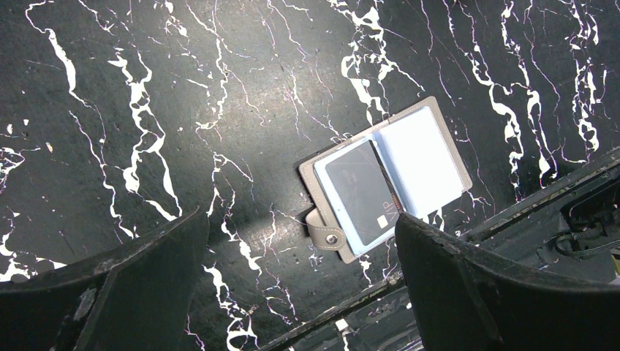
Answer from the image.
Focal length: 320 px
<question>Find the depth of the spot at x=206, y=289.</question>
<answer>275 mm, roughly.</answer>
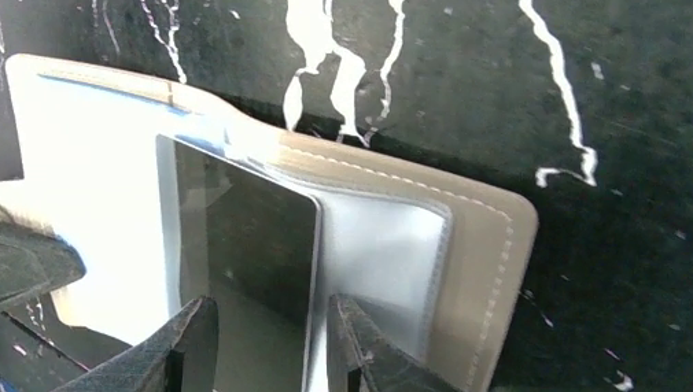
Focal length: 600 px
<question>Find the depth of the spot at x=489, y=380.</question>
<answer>134 mm, roughly.</answer>
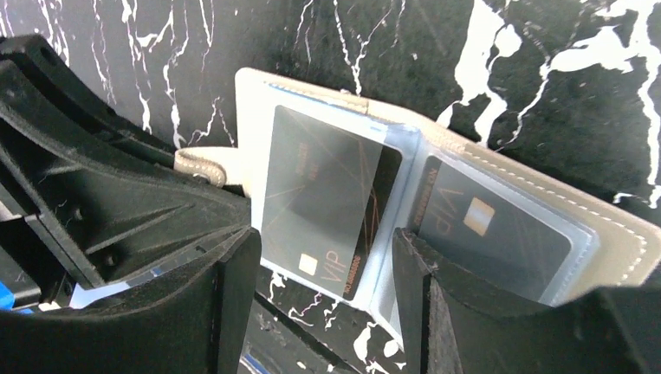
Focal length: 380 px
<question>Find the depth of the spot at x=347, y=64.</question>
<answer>149 mm, roughly.</answer>
